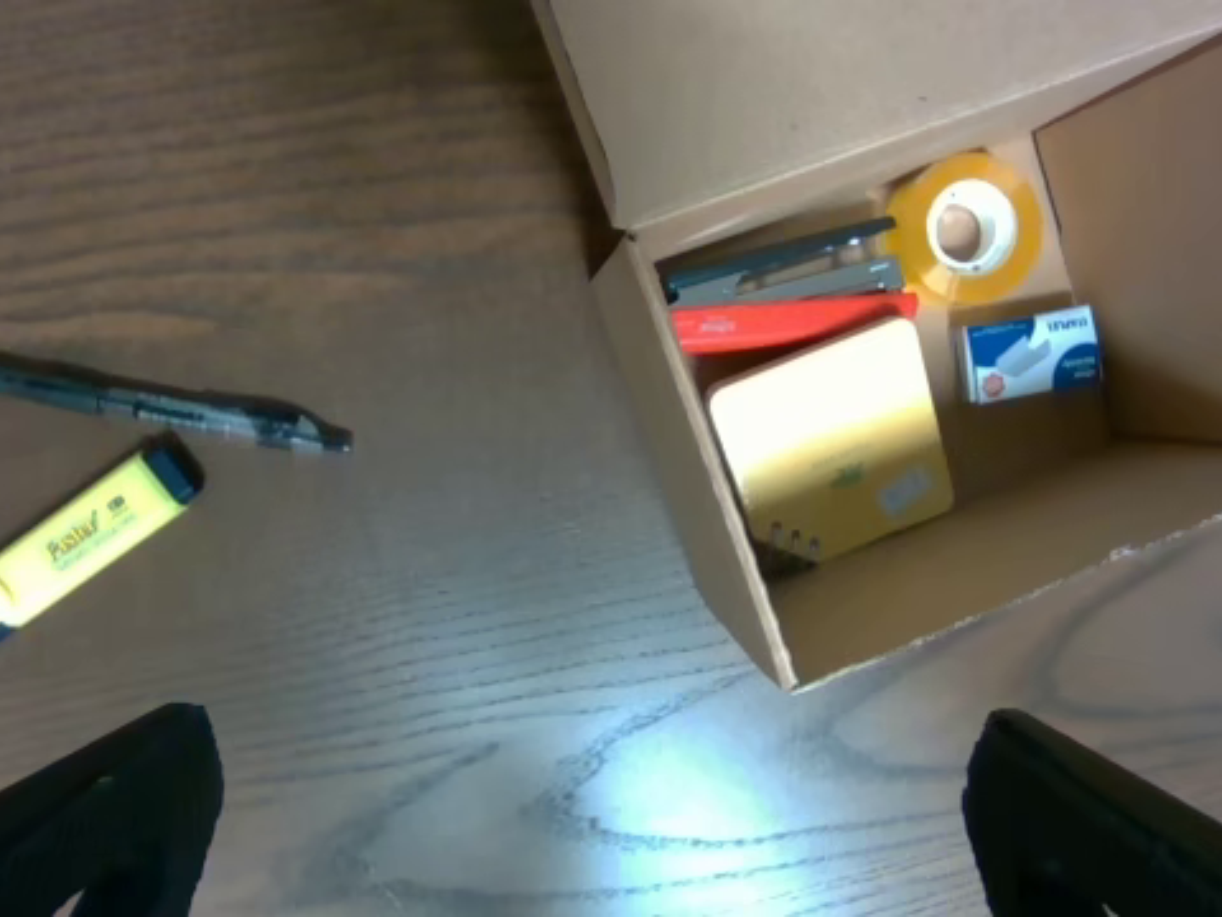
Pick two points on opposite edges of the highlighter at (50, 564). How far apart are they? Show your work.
Actual size ≈ 2.5 cm
Edge pixels: (28, 533), (70, 591)
Size in pixels = √((70 − 28)² + (591 − 533)²) = 72 px
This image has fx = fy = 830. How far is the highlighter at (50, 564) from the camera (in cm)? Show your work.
Distance = focal length × actual size ÷ size in pixels = 830 × 2.5 ÷ 72 = 28.8 cm
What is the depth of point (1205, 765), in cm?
36.1
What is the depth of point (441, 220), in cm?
30.7
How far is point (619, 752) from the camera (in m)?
0.333
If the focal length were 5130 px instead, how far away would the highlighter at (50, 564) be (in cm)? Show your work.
Distance = focal length × actual size ÷ size in pixels = 5130 × 2.5 ÷ 72 = 178.1 cm
